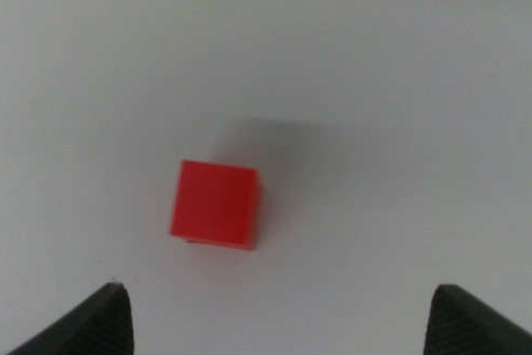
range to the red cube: 28.4 centimeters
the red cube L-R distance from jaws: 2.8 centimeters to the left
